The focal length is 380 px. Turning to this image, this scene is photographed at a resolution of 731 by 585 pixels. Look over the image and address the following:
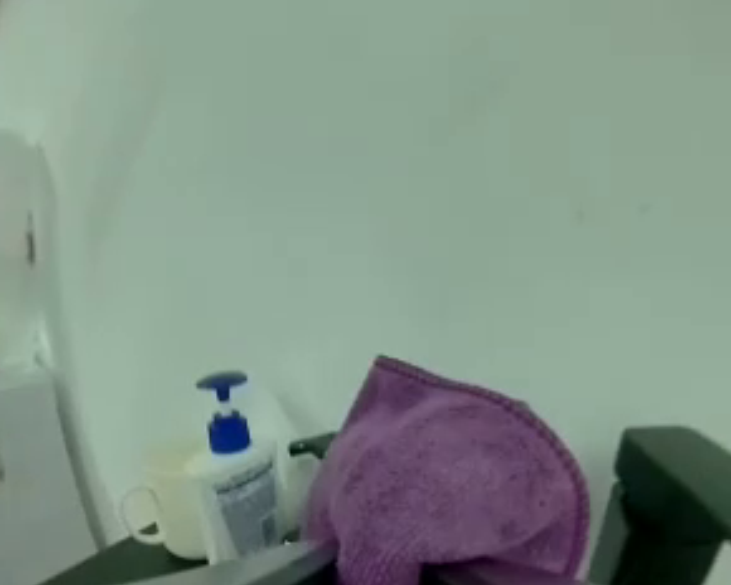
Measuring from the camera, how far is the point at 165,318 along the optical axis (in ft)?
1.229

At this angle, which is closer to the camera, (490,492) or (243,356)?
(490,492)

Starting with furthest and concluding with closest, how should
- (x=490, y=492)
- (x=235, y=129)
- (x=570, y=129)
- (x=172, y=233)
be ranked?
(x=172, y=233)
(x=235, y=129)
(x=570, y=129)
(x=490, y=492)

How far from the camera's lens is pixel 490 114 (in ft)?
0.628

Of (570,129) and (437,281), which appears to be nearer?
(570,129)

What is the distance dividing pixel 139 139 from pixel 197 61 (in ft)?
0.394

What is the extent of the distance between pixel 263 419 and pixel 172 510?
109 mm

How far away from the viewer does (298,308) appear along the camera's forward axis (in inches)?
10.86

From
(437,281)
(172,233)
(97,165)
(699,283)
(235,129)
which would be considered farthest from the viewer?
(97,165)

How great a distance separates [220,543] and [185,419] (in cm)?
16.8

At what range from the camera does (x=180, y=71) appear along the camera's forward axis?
0.335 metres

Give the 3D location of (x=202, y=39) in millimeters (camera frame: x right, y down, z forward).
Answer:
(-147, -238, 313)

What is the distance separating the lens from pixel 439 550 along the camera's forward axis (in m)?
0.078

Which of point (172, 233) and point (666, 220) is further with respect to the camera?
point (172, 233)

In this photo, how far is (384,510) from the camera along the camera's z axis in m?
0.085

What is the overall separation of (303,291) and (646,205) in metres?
0.214

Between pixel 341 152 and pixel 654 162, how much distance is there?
0.578ft

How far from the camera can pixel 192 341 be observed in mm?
352

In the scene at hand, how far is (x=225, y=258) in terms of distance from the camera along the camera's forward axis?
314 millimetres

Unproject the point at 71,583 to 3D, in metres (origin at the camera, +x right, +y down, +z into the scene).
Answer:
(-0.256, 0.237, 0.218)

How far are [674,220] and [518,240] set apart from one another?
76mm

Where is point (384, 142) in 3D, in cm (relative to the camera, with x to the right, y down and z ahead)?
(1.1, -9.0, 22.6)

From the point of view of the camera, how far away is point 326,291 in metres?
0.260
